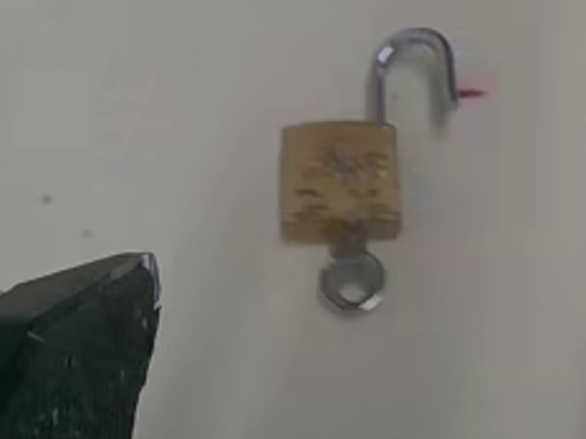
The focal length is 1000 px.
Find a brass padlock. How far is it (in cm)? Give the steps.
Position in the image: (342, 165)
Opposite edges: (284, 130), (396, 174)
Size in the image = sqrt((396 - 284)^2 + (174 - 130)^2) = 120 px
Physical size ≈ 2.4 cm
Distance = focal length * physical size / size in the image = 1000 * 2.4 / 120 = 20.0 cm
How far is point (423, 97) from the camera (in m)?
0.22
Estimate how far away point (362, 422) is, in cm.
18.7
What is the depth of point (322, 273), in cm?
20.2
